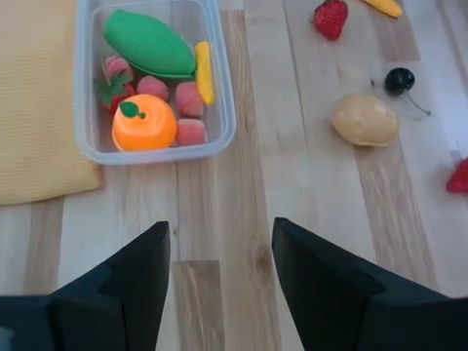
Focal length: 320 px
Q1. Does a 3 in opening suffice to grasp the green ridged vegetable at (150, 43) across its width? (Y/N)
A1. Y

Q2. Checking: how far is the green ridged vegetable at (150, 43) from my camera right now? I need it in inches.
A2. The green ridged vegetable at (150, 43) sits about 10.8 in away.

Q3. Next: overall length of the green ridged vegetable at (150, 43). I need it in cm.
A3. Probably 9.1 cm.

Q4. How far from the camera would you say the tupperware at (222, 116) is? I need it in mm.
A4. Close to 249 mm.

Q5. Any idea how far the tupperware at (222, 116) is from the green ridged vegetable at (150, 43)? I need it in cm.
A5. Looks like 9.6 cm.

